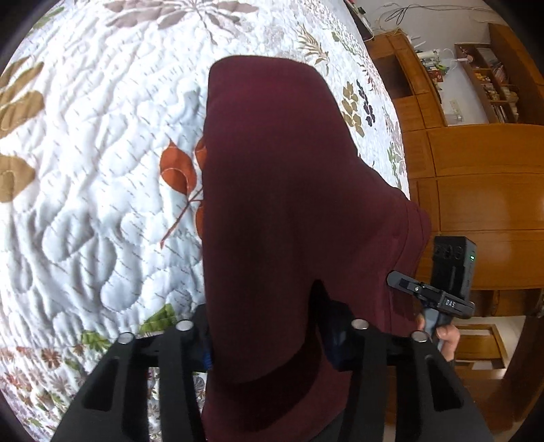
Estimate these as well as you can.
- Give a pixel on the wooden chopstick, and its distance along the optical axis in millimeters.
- wooden chopstick not visible
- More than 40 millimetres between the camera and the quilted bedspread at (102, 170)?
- yes
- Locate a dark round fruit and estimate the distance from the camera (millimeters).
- dark round fruit not found
